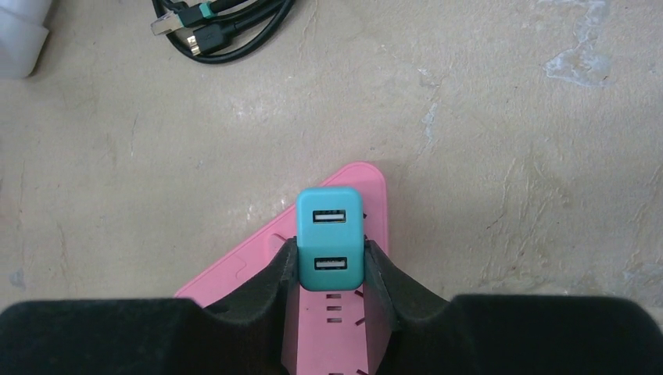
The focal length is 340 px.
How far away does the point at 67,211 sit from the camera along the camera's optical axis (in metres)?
0.25

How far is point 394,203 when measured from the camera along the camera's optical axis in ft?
0.66

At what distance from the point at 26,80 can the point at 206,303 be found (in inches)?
9.43

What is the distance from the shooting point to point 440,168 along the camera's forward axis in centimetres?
19.4

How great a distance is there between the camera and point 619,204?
174 millimetres

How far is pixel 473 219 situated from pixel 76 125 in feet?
0.94

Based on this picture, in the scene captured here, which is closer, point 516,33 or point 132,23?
point 516,33

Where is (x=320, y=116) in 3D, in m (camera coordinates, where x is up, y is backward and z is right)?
(0.047, -0.209, -0.011)

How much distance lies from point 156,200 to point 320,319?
14.7cm

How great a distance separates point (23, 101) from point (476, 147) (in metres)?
0.34

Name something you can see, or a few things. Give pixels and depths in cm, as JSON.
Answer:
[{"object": "teal plug", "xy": [329, 234], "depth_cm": 12.9}]

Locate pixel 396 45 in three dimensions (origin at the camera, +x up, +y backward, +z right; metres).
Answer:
(0.086, -0.198, 0.034)

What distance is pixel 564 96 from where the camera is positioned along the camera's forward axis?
179 mm

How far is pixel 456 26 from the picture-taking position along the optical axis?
190 millimetres

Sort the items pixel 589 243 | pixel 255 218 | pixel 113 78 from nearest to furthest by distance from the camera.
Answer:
pixel 589 243 → pixel 255 218 → pixel 113 78

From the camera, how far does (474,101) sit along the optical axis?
189 mm

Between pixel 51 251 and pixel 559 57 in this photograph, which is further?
pixel 51 251

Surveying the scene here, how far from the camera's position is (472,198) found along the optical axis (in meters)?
0.19
